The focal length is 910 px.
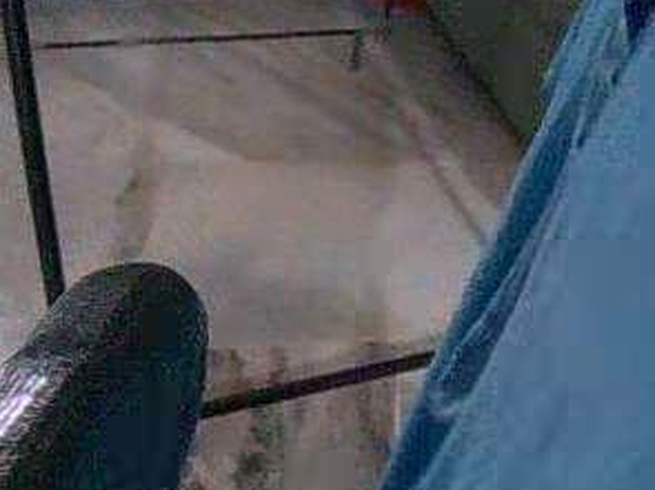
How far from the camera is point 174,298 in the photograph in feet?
0.310

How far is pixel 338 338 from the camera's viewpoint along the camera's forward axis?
1.003 m

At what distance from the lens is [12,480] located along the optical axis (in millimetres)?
64

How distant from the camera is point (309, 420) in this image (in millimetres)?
932

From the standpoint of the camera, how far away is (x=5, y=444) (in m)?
0.066

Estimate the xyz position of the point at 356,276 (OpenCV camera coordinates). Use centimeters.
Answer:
(3.7, 3.9, 107.0)

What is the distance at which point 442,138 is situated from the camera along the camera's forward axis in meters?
1.275

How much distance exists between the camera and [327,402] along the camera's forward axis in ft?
3.115

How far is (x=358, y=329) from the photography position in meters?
1.015

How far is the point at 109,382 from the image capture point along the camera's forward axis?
0.247 ft
